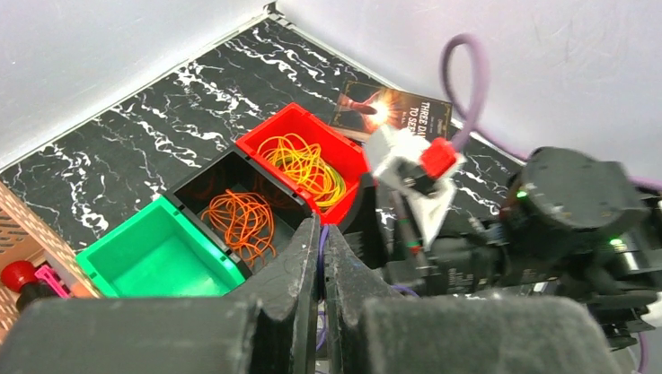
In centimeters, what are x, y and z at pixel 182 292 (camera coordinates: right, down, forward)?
(-19.3, 13.8, 50.3)

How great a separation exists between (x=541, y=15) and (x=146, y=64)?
661 millimetres

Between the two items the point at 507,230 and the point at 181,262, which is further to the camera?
the point at 181,262

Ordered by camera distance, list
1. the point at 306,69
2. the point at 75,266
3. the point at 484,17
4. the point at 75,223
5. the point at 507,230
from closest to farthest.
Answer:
1. the point at 507,230
2. the point at 75,266
3. the point at 75,223
4. the point at 484,17
5. the point at 306,69

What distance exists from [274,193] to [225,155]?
0.285 feet

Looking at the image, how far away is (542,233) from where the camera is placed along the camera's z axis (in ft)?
0.781

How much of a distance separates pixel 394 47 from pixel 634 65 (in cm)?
38.2

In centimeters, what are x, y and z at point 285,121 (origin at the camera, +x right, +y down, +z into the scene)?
(-7.1, -10.1, 59.7)

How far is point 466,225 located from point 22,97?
0.656m

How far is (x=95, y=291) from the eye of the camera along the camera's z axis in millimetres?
418

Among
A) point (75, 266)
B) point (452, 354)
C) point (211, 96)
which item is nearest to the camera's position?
point (452, 354)

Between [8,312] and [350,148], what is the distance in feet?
1.506

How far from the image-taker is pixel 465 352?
0.031m

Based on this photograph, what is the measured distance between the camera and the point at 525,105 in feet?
2.131

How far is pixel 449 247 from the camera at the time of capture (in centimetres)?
27.9

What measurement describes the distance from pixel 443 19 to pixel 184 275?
570 mm

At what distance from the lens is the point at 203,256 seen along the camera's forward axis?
50.1 centimetres

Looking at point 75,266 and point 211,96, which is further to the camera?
point 211,96

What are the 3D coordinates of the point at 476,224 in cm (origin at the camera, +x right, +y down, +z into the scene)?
(10.9, 2.8, 29.2)

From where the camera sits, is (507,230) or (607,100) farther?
(607,100)

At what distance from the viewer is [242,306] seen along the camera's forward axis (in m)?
0.036

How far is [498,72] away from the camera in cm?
64.2

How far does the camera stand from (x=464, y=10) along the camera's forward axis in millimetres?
613
